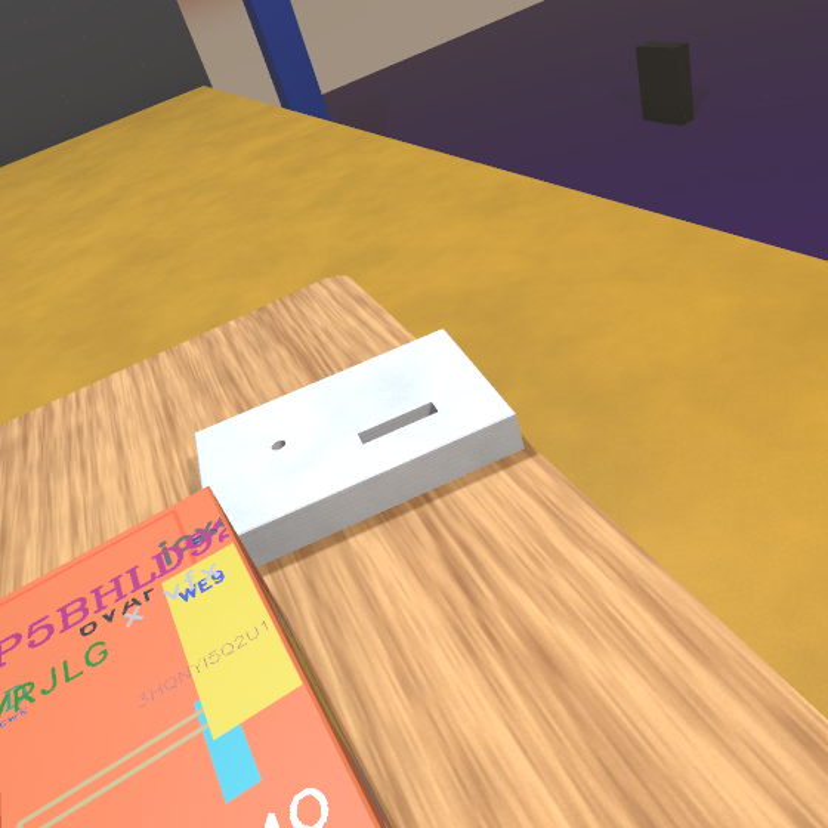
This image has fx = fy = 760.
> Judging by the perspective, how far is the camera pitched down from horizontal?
34 deg
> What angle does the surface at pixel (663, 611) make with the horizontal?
0 deg
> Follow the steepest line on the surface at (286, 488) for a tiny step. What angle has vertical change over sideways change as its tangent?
0 deg
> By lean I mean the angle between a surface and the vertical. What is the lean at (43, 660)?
90 deg
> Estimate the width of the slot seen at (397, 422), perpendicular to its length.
0.8 centimetres
